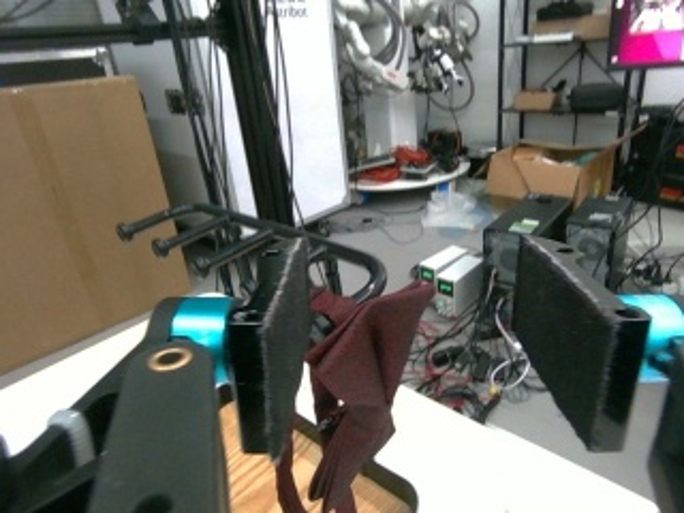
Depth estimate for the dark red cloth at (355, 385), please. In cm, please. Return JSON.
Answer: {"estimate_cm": 17.2}
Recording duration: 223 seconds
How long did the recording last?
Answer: The recording lasted 223 seconds.
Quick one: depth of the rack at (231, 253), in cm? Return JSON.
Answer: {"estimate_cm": 25.4}
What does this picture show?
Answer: A robot gripper's two black-padded jaws are in front of a dark red cloth hanging from a black rack, with a cluttered robotics lab behind.
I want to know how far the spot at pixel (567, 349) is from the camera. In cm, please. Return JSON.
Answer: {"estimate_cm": 8.2}
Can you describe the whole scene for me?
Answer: In the foreground, a black gripper with bright blue parts reaches over a white table toward a maroon cloth, with a wooden-bottomed tray below. Behind it is a busy lab with tangled cables, electronic boxes on the floor, a whiteboard and a white robot arm. There are also cardboard boxes, shelves and a screen with a bright pink picture.
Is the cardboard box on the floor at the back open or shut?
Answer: Open
